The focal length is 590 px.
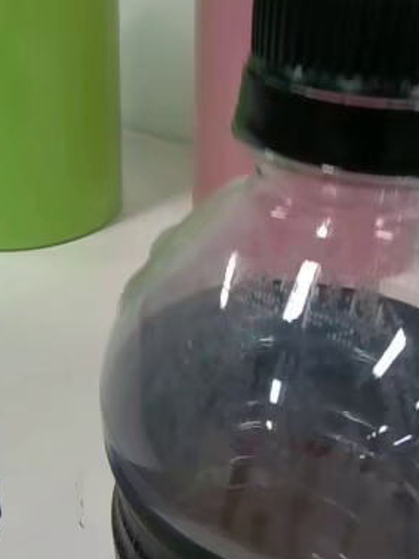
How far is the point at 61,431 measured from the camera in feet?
0.794

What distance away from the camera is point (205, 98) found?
339 mm

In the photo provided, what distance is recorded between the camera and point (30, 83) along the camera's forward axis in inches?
12.85

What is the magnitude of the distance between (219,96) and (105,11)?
8.8 centimetres

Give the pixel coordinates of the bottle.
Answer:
(323, 435)

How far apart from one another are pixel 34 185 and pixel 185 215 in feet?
0.387

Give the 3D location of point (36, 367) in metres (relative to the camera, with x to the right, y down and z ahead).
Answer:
(-0.083, 0.042, 0.276)

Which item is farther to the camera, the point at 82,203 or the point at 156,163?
the point at 156,163

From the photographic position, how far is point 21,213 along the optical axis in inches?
14.14

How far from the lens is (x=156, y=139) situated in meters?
0.569

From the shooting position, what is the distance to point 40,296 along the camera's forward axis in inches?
12.95

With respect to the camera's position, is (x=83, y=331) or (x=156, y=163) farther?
(x=156, y=163)

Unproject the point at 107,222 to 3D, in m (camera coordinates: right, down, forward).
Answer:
(-0.071, -0.039, 0.411)

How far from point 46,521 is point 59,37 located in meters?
0.250

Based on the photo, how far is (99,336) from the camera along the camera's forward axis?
0.985 ft

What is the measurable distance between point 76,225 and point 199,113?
10.7cm

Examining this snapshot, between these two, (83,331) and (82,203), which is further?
(82,203)

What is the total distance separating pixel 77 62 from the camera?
0.339m
